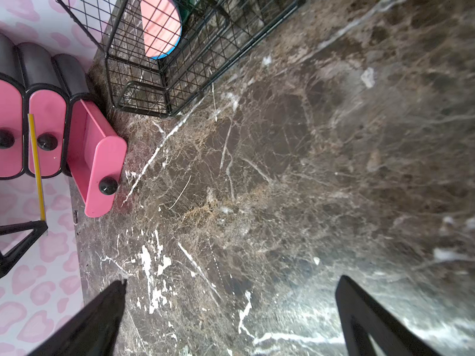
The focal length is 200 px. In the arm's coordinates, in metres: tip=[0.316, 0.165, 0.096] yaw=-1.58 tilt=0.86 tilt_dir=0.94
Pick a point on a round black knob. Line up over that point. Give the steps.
Round black knob: pixel (1, 138)
Where the gripper would land: (302, 248)
Offset right in the image ≈ -0.425 m
Offset up in the image ≈ 0.107 m
Image right, in the arm's axes = (cos(yaw), sin(yaw)) = (cos(-1.58), sin(-1.58)) = (-0.009, -1.000)
Image up, in the arm's axes = (-sin(yaw), cos(yaw)) = (1.000, -0.009)
Move = offset right × image right + offset up × image up = -0.425 × (-0.009, -1.000) + 0.107 × (1.000, -0.009) = (0.111, 0.424) m
Goal = tip + move = (0.316, 0.165) + (0.111, 0.424) = (0.427, 0.589) m
Distance to move = √(0.111² + 0.424²) = 0.438 m
Lined up already (within 0.02 m)? 0.438 ≥ 0.02, so no
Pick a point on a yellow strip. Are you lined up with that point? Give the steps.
Yellow strip: pixel (31, 116)
Where the gripper would land: (302, 248)
Offset right in the image ≈ -0.415 m
Offset up in the image ≈ 0.147 m
Image right, in the arm's axes = (cos(yaw), sin(yaw)) = (cos(-1.58), sin(-1.58)) = (-0.009, -1.000)
Image up, in the arm's axes = (-sin(yaw), cos(yaw)) = (1.000, -0.009)
Move = offset right × image right + offset up × image up = -0.415 × (-0.009, -1.000) + 0.147 × (1.000, -0.009) = (0.151, 0.414) m
Goal = tip + move = (0.316, 0.165) + (0.151, 0.414) = (0.467, 0.579) m
Distance to move = √(0.151² + 0.414²) = 0.441 m
Lined up (within 0.02 m)? 0.441 ≥ 0.02, so no
